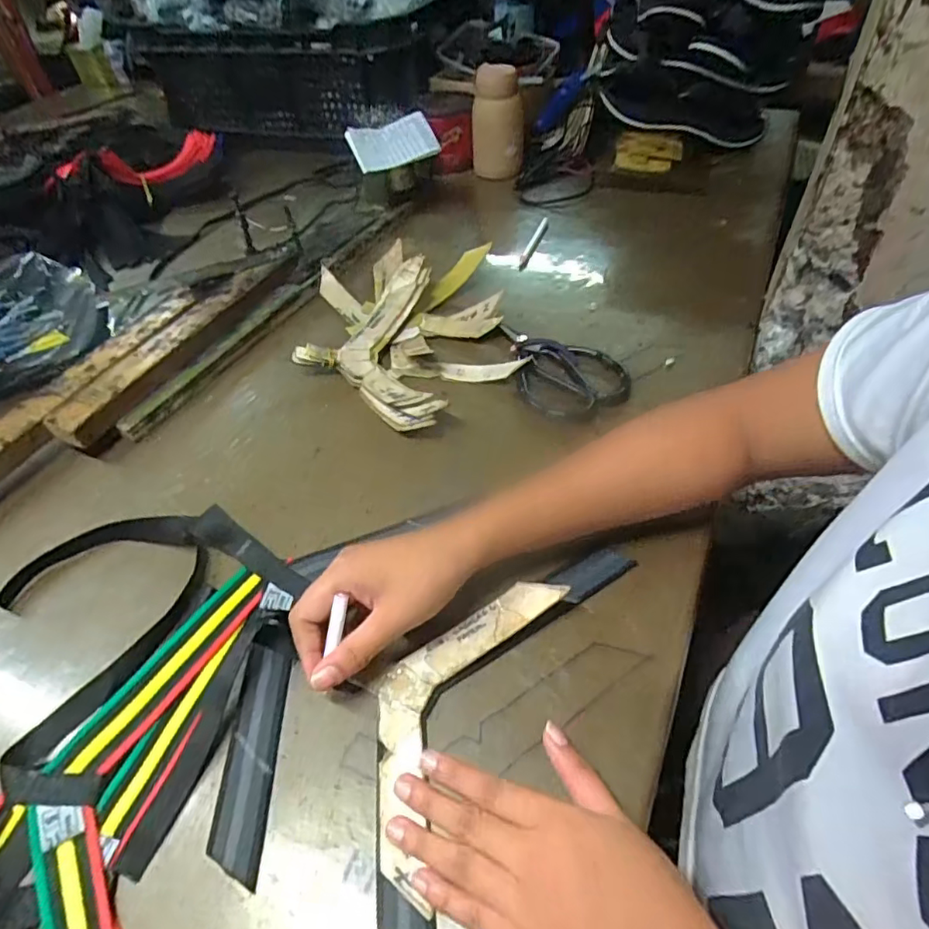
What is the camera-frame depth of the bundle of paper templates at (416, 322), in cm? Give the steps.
Edges: (291, 360), (527, 360)
Physical span across the view ≈ 24.6 cm
Span in the image = 527 − 291 = 236 px
Focal length ≈ 570 px
Distance = focal length × physical span / span in the image = 570 × 24.6 / 236 = 59.4 cm
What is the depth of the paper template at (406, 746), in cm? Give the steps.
Edges: (544, 582), (425, 922)
Physical span across the view ≈ 21.7 cm
Span in the image = √((544 − 425)² + (922 − 582)²) = 360 px
Distance = focal length × physical span / span in the image = 570 × 21.7 / 360 = 34.4 cm
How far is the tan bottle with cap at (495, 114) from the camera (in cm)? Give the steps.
Edges: (498, 63), (498, 180)
Physical span across the view ≈ 17.2 cm
Span in the image = 180 − 63 = 117 px
Distance = focal length × physical span / span in the image = 570 × 17.2 / 117 = 83.8 cm
